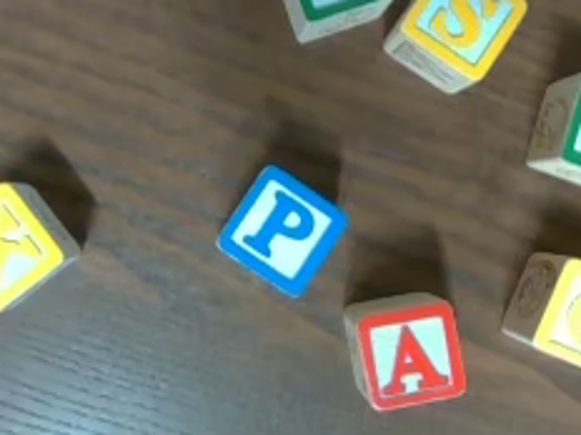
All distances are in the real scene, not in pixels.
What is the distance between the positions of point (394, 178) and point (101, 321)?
11.0cm

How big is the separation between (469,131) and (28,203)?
148 millimetres

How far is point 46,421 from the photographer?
0.270m

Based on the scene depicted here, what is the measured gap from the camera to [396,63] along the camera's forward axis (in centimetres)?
27.9

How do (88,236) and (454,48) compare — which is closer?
(454,48)

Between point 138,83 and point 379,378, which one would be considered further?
point 138,83

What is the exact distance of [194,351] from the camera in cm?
27.4

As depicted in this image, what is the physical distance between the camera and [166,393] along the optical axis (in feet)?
0.898

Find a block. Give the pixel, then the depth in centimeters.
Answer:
[409, 351], 24.9 centimeters

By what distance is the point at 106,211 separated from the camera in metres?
0.271

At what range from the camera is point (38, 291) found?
0.884 ft

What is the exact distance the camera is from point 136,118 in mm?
272

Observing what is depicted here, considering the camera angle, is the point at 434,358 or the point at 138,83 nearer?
the point at 434,358

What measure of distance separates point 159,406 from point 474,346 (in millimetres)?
109

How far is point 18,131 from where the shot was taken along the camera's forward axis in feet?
0.881

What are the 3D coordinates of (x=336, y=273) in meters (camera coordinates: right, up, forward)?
(0.015, -0.019, 0.278)

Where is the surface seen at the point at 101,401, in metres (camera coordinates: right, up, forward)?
(-0.064, -0.062, 0.272)
